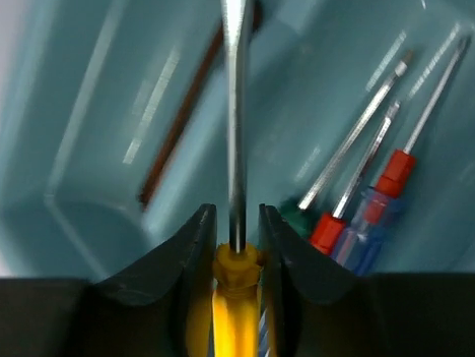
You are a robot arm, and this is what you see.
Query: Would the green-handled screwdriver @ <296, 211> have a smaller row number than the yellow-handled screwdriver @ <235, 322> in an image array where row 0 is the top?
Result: yes
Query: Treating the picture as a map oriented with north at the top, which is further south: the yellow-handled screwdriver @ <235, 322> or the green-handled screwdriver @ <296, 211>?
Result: the yellow-handled screwdriver
